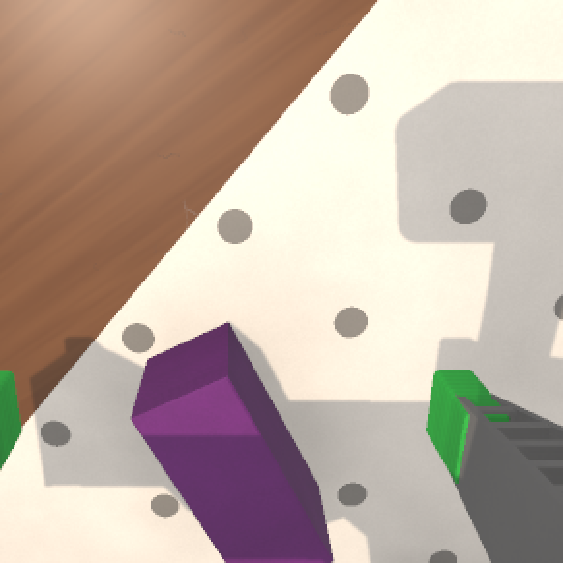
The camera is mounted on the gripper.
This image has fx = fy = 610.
> What's the lateral misalignment of the spot at <370, 250> relative to the jaws, in cm?
4.1 to the right
> How far to go forward till I'm level with the block at <233, 459>, in cm? Leave out the unit.
0.7
> Along the approach axis only, how far from the fingertips to the spot at <370, 250>, in cm? Leave out the unit.
4.0
> Along the hand's up/down axis, how far is the block at <233, 459> from the gripper's pointing line, in cm?
2.1 down
